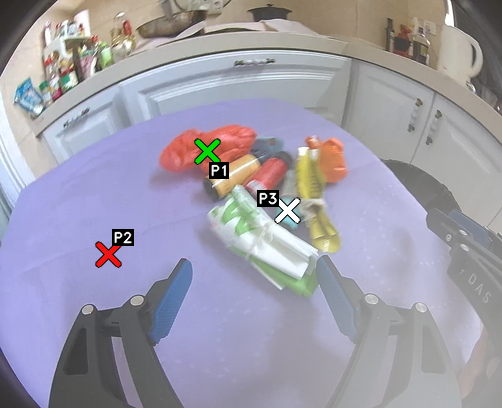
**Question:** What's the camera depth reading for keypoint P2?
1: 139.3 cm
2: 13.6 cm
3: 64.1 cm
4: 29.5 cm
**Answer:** 2

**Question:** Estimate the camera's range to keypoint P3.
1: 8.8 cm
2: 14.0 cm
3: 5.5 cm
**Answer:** 2

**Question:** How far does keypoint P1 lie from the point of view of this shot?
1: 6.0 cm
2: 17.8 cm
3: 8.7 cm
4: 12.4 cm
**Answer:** 2

